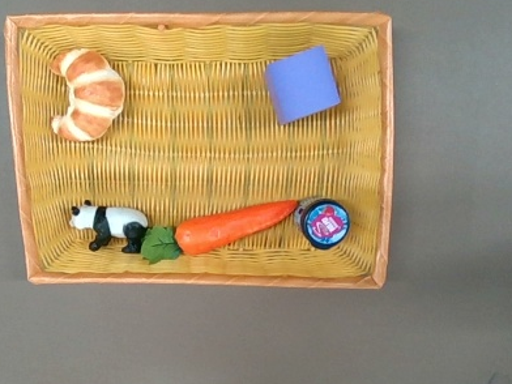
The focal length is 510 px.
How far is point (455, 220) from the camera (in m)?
0.593
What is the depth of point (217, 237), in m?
0.574
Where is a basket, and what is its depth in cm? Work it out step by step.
Pixel: (197, 145)
Opposite edges: (13, 149), (392, 149)
Span in pixels = 392 - 13 = 379 px
True span ~ 39.9 cm
Depth = focal length * true span / span in pixels = 510 * 39.9 / 379 = 53.7 cm
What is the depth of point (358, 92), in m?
0.543
